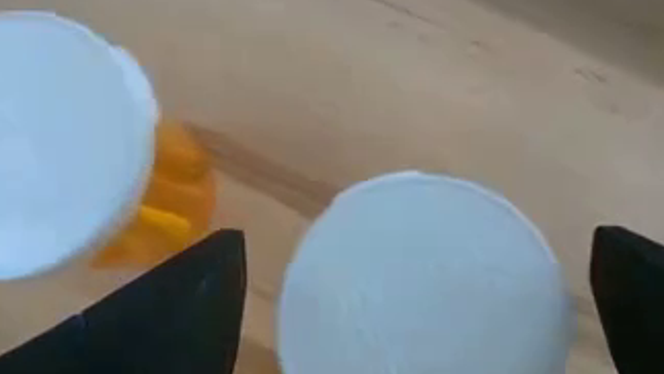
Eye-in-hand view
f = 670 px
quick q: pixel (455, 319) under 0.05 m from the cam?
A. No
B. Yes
A
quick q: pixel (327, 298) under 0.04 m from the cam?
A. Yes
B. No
B
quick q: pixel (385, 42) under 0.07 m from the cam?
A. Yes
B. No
B
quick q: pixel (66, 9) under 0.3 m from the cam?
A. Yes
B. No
A
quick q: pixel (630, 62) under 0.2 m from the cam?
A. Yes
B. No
A
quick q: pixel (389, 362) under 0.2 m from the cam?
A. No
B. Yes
B
